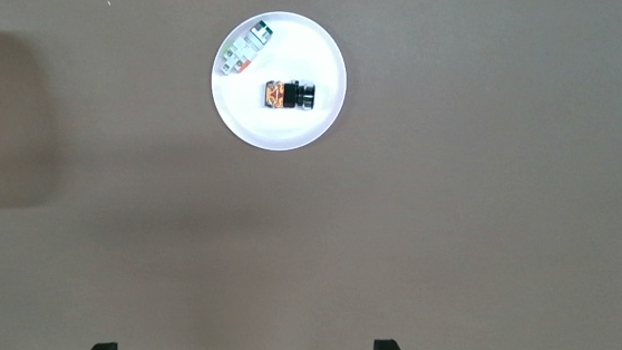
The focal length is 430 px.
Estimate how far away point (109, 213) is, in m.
0.67
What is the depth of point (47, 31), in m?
0.60
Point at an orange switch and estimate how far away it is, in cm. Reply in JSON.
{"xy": [289, 95], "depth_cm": 58.2}
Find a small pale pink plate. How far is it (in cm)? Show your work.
Position in the image: (250, 124)
Opposite edges: (278, 11), (278, 151)
Apparent span = 151 − 11 = 140 px
True span ≈ 18.6 cm
Distance = focal length × true span / apparent span = 430 × 18.6 / 140 = 57.1 cm
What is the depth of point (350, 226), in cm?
65.4
